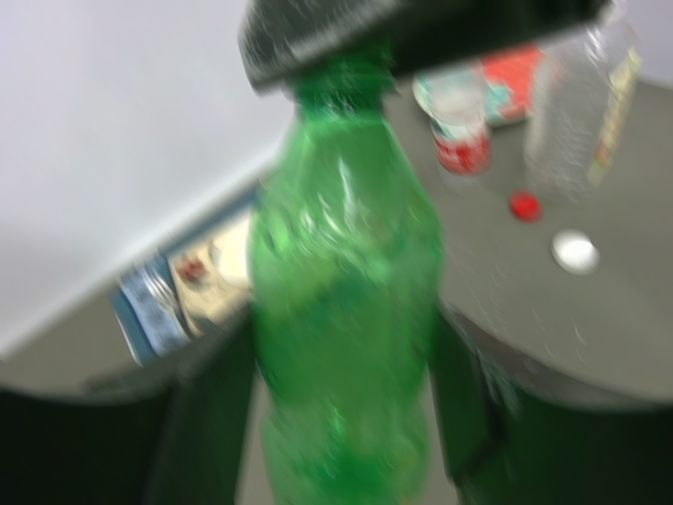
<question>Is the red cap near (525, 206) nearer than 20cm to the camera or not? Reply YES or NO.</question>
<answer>NO.</answer>
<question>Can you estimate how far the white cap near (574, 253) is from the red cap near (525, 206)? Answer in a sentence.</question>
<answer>The 3D distance between the red cap near (525, 206) and the white cap near (574, 253) comes to 8.5cm.</answer>
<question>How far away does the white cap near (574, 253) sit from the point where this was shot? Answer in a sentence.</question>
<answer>The camera sees the white cap near (574, 253) at a depth of 45.7cm.</answer>
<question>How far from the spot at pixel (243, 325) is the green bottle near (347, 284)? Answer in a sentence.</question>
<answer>Taking depth into account, the green bottle near (347, 284) and the spot at pixel (243, 325) are 3.5cm apart.</answer>
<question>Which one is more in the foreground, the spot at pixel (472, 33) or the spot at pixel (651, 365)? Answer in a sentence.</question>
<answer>When the spot at pixel (472, 33) and the spot at pixel (651, 365) are compared by distance to the camera, the closer is the spot at pixel (472, 33).</answer>
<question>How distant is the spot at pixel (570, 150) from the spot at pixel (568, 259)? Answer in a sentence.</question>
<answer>Going straight from the spot at pixel (568, 259) to the spot at pixel (570, 150) covers 12.0cm.</answer>
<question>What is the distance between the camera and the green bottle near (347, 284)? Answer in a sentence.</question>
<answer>Along the camera's viewing axis, the green bottle near (347, 284) is 10.7cm out.</answer>
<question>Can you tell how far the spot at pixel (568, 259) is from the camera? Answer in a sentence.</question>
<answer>The z-distance from the camera to the spot at pixel (568, 259) is 45.5cm.</answer>
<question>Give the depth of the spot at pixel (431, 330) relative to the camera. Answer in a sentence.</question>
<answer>From the viewpoint of this photo, the spot at pixel (431, 330) is 12.6cm away.</answer>
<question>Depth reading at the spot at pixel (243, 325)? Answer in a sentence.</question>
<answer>Measured from the camera, the spot at pixel (243, 325) is 12.0cm away.</answer>
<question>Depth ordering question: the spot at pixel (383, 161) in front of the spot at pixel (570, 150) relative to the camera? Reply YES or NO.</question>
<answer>YES.</answer>
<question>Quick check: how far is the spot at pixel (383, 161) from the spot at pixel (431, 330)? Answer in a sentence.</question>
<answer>The Euclidean distance from the spot at pixel (383, 161) to the spot at pixel (431, 330) measures 5.4cm.</answer>
